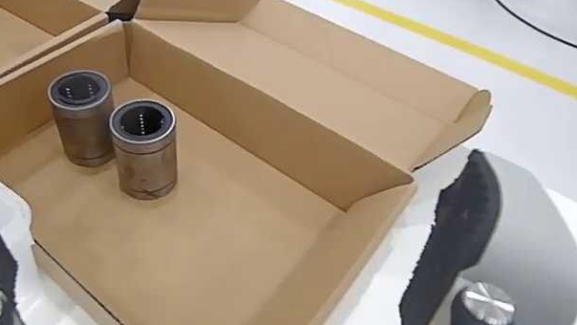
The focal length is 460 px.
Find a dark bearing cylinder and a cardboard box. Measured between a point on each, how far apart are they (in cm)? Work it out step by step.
Dark bearing cylinder: pixel (80, 97), depth: about 40.1 cm
Cardboard box: pixel (216, 280), depth: about 35.3 cm
Gap across the image: about 19.1 cm
Depth gap = 40.1 - 35.3 = 4.8 cm
Straight-line distance = sqrt(gap across the image^2 + depth gap^2) = sqrt(19.1^2 + 4.8^2) = 19.7 cm
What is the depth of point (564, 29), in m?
2.058
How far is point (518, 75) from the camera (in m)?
1.745
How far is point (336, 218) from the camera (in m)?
0.404
